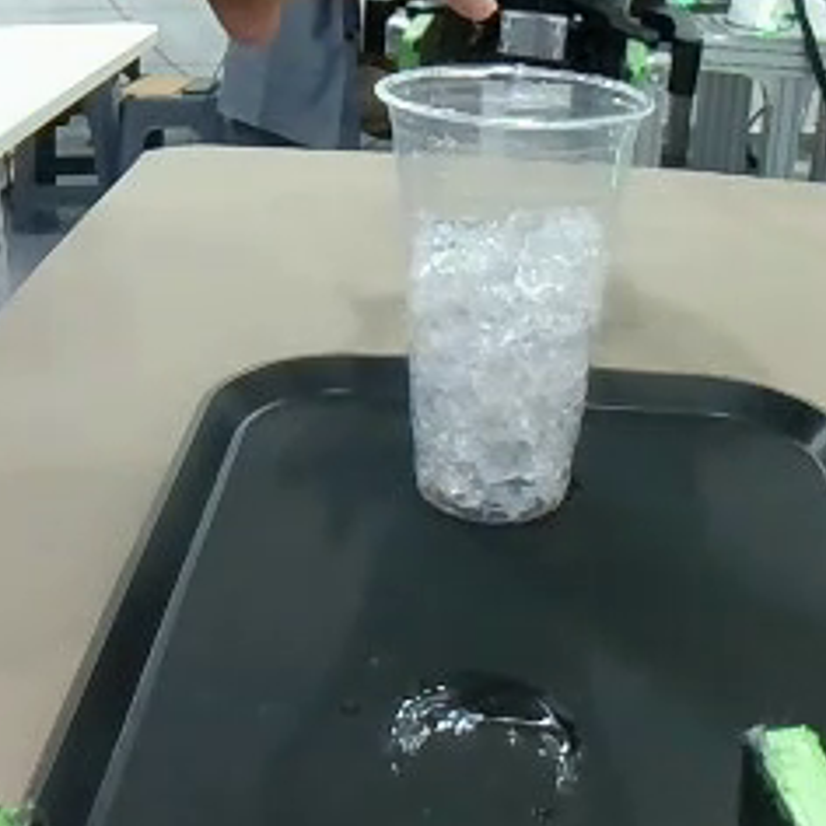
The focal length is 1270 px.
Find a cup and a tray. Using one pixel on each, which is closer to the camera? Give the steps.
Cup: at (516, 159), depth ≈ 37.5 cm
Tray: at (390, 782), depth ≈ 33.0 cm
Compare the depths: 33.0 < 37.5
Closer to the camera: tray
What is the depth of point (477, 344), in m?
0.411
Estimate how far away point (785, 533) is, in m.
0.446
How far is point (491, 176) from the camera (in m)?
0.380
